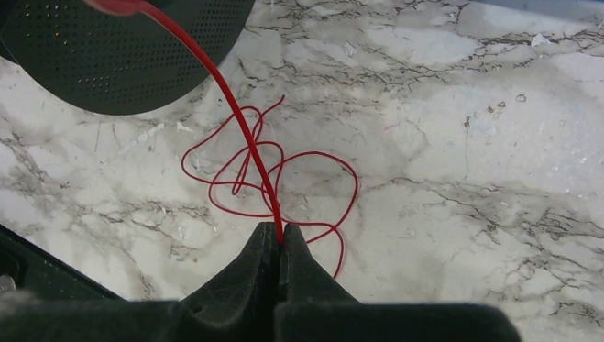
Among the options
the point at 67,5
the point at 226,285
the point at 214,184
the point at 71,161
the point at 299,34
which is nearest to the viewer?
the point at 226,285

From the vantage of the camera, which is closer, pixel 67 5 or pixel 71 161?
pixel 67 5

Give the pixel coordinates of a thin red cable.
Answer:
(246, 133)

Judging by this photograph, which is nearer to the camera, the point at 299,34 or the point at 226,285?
the point at 226,285

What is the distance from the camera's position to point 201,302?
0.075 metres

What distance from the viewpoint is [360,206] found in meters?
0.295

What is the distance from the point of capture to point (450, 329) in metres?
0.032

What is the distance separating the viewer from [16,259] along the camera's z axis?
1.371ft

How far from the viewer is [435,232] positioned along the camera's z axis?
0.277 metres

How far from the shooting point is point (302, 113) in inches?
12.22

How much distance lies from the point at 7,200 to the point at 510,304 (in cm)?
49.7

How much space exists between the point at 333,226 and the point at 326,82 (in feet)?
0.359

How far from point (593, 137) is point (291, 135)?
0.200 meters

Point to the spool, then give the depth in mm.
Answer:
[126, 50], 239 mm

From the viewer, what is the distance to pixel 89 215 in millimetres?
389

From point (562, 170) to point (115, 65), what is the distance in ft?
0.931

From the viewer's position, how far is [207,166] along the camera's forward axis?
340mm

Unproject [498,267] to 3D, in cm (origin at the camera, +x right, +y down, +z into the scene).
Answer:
(13.1, 6.4, 26.4)

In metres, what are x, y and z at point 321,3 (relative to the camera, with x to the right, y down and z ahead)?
(0.015, -0.127, 0.305)
